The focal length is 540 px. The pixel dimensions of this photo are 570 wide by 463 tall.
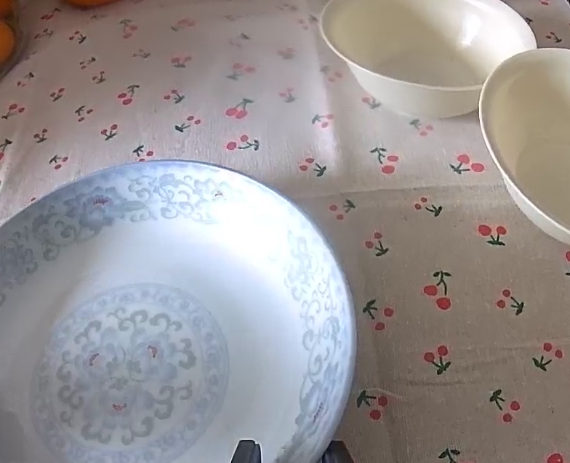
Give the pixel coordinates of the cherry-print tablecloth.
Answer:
[504,331]

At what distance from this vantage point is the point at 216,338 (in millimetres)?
186

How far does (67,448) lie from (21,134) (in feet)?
0.720

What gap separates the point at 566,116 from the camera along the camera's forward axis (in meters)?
0.253

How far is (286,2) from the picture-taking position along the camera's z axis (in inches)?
14.59

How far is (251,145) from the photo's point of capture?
0.941 ft

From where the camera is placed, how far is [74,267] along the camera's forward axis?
0.678 feet

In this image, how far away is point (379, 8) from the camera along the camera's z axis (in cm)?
30.5

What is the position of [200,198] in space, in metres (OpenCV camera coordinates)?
(-0.031, -0.013, 0.199)

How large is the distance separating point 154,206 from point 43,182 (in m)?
0.122

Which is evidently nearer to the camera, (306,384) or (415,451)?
(306,384)

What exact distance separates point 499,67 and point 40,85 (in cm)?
28.9

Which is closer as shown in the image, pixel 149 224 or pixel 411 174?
pixel 149 224

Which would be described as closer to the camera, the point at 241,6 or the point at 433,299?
the point at 433,299

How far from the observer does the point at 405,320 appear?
0.220 metres

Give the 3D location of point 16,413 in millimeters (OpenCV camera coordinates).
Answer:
(-102, 65, 178)

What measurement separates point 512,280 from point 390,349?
0.067 metres

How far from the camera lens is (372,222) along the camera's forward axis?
0.250m
